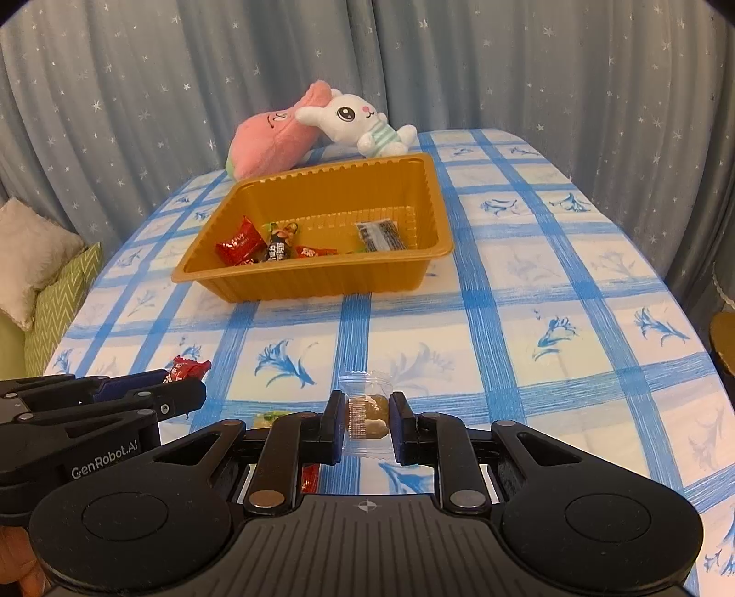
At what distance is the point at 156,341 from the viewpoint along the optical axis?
337mm

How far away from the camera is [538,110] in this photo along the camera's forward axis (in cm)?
65.3

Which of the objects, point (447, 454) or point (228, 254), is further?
point (228, 254)

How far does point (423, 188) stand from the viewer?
0.375 metres

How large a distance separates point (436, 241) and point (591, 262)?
0.623 ft

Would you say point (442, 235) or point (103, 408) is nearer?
point (103, 408)

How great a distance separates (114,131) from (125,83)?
144 mm

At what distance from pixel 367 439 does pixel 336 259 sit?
0.177 m

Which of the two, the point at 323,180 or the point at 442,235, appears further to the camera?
the point at 323,180

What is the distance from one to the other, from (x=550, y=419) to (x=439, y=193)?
0.235 meters

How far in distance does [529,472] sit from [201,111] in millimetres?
925

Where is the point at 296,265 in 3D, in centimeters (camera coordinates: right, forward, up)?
(-5.8, 27.9, 4.3)

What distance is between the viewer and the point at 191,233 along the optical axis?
50.3 cm

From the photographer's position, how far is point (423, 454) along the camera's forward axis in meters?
0.090

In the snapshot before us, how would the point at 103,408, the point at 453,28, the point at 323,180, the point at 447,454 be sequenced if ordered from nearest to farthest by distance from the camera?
the point at 447,454
the point at 103,408
the point at 323,180
the point at 453,28

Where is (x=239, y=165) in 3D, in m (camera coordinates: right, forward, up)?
(-0.208, 0.496, 0.250)

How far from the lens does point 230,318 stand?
344mm

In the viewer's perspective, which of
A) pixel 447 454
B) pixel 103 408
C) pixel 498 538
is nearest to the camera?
pixel 498 538

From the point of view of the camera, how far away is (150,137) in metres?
0.706

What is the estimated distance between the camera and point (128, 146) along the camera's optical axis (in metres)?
0.707

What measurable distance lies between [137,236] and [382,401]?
0.656 metres

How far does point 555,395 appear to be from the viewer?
22.3cm

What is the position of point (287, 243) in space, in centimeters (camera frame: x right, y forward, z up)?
(-9.2, 38.6, 8.7)
